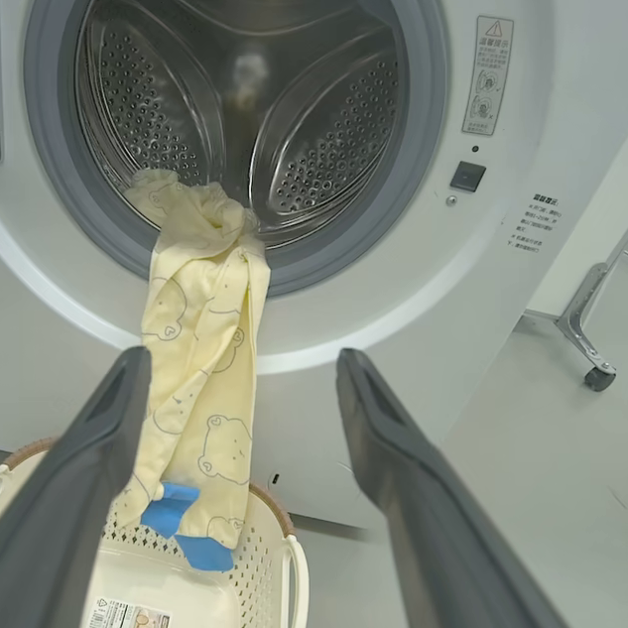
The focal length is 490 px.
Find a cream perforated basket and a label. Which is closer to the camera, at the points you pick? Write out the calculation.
Cream perforated basket: pixel (238, 611), depth ≈ 49.9 cm
Label: pixel (494, 28), depth ≈ 34.6 cm
Depths: 34.6 < 49.9
Closer: label
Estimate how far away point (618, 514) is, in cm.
78.6
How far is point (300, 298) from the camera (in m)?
0.484
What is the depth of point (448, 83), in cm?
37.0
